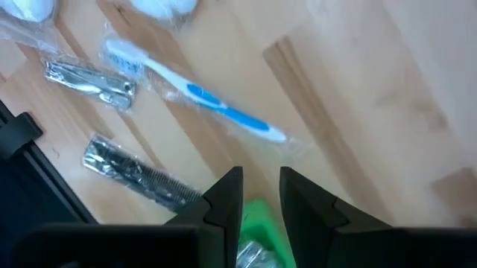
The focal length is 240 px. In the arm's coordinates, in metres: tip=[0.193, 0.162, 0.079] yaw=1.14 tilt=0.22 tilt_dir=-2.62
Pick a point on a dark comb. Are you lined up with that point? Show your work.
Dark comb: pixel (140, 179)
Going straight down, the gripper lands at: (271, 133)
Offset right in the picture ≈ -0.121 m
Offset up in the picture ≈ -0.051 m
Picture right, in the arm's axes = (cos(yaw), sin(yaw)) = (cos(1.14), sin(1.14)) = (0.418, 0.909)
Picture up, in the arm's axes = (-sin(yaw), cos(yaw)) = (-0.909, 0.418)
Move = offset right × picture right + offset up × picture up = -0.121 × (0.418, 0.909) + (-0.051) × (-0.909, 0.418) = (-0.004, -0.131) m
Target = tip + move = (0.193, 0.162) + (-0.004, -0.131) = (0.189, 0.031) m
Length of the move = √((-0.004)² + (-0.131)²) = 0.131 m
Lined up (within 0.02 m)? 0.131 ≥ 0.02, so no
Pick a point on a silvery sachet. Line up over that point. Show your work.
Silvery sachet: pixel (89, 78)
Going straight down, the gripper lands at: (271, 133)
Offset right in the picture ≈ -0.157 m
Offset up in the picture ≈ 0.042 m
Picture right, in the arm's axes = (cos(yaw), sin(yaw)) = (cos(1.14), sin(1.14)) = (0.418, 0.909)
Picture up, in the arm's axes = (-sin(yaw), cos(yaw)) = (-0.909, 0.418)
Move = offset right × picture right + offset up × picture up = -0.157 × (0.418, 0.909) + 0.042 × (-0.909, 0.418) = (-0.104, -0.125) m
Target = tip + move = (0.193, 0.162) + (-0.104, -0.125) = (0.089, 0.037) m
Length of the move = √((-0.104)² + (-0.125)²) = 0.163 m
Lined up to begin with (within 0.02 m)? 0.163 ≥ 0.02, so no
